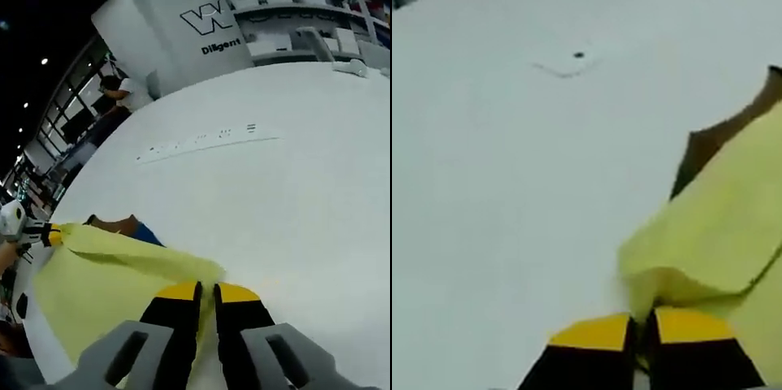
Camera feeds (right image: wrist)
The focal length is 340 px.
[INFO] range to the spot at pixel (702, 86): 231 millimetres.
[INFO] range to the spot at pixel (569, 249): 155 millimetres.
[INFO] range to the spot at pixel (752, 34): 291 millimetres.
